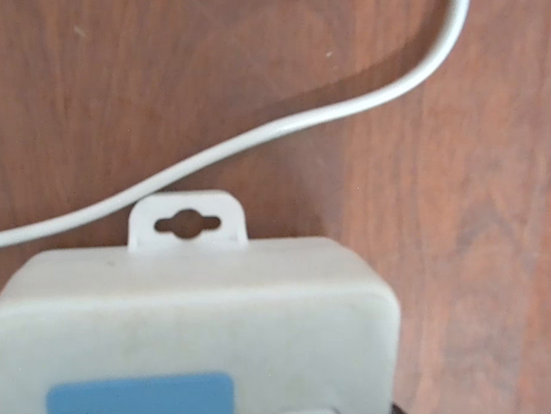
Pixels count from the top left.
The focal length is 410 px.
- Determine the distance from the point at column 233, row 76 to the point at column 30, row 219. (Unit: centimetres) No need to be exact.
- about 6 centimetres
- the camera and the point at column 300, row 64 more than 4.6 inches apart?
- no
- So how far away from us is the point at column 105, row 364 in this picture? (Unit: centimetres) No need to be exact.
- about 6 centimetres
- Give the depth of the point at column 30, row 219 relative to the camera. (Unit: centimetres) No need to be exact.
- about 9 centimetres
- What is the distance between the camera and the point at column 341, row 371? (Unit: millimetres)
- about 75 millimetres
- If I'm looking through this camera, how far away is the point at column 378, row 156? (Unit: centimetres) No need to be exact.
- about 11 centimetres
